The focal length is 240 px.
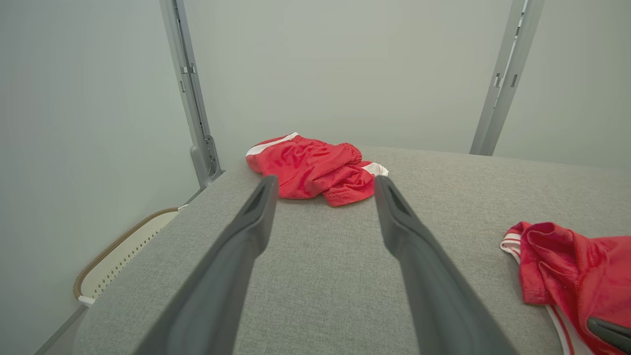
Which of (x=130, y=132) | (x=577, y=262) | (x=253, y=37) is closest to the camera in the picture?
(x=577, y=262)

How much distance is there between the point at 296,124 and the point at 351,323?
73.3 cm

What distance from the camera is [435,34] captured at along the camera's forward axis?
2.179 feet

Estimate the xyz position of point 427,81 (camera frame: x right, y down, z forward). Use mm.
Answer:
(340, -270, 723)

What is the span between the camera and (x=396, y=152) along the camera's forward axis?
503 mm

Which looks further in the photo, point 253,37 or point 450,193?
point 253,37

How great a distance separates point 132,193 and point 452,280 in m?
0.75

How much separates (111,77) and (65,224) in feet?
1.08

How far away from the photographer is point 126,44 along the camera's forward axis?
0.55m

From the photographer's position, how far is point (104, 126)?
0.52 m

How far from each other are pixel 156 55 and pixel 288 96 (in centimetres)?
39.4

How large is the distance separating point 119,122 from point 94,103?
0.07 meters

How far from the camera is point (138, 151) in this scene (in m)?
0.62

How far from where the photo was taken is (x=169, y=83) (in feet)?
2.31

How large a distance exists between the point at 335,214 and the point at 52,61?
575mm

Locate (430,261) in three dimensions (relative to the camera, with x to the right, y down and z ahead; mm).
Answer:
(33, 26, 68)

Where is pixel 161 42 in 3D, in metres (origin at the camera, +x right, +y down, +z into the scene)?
(-0.429, -0.360, 0.656)

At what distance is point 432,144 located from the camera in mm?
806

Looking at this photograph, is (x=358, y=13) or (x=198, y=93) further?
(x=198, y=93)

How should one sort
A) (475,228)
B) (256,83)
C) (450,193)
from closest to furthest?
(475,228), (450,193), (256,83)

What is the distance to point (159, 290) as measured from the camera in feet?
0.81

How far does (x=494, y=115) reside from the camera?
0.73m

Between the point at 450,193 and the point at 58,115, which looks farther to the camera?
the point at 58,115
